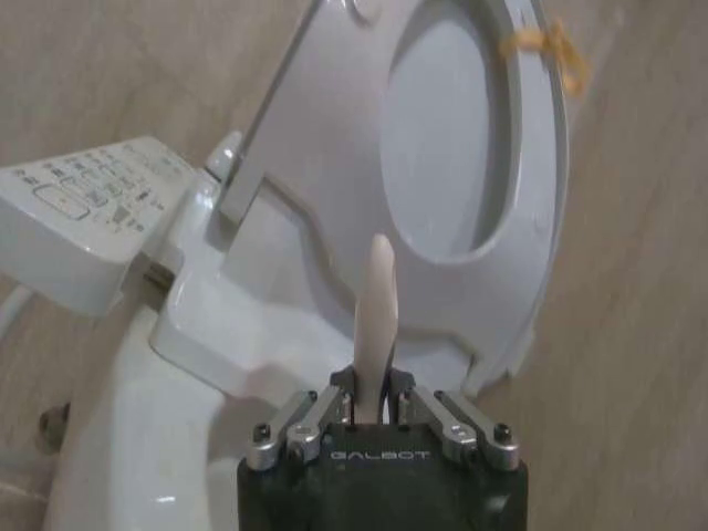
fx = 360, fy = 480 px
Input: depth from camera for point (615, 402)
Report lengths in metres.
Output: 0.614 m
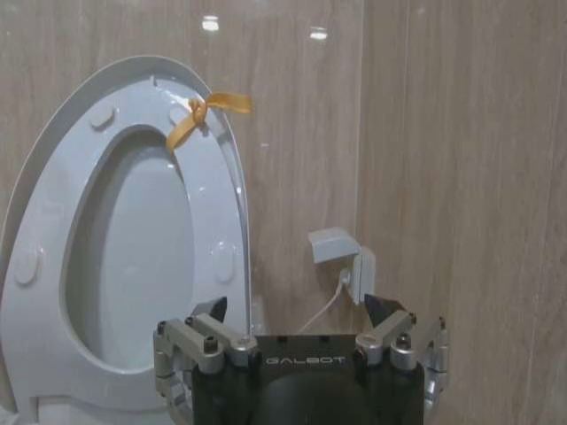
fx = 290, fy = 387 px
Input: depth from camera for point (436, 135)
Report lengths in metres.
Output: 0.462 m
